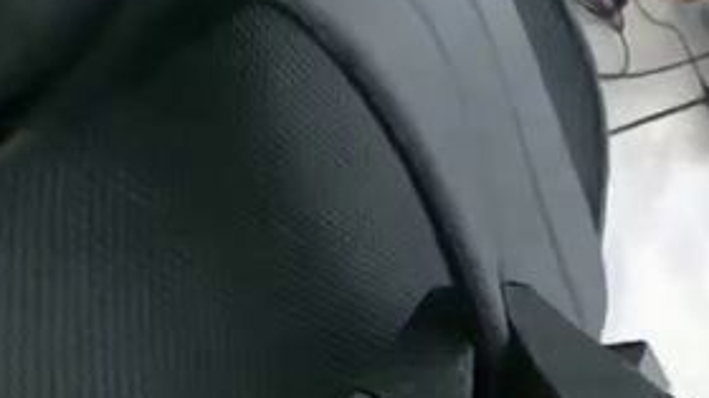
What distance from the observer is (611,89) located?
6.875ft

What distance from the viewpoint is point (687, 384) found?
1.982 m

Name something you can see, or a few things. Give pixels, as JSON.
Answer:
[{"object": "wide strap", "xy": [459, 264]}]

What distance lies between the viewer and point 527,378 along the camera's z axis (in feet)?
0.265

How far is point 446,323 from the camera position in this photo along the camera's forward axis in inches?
3.59

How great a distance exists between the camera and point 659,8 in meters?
2.374

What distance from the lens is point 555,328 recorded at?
89mm

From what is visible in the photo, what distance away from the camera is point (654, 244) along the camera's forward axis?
204.1 cm
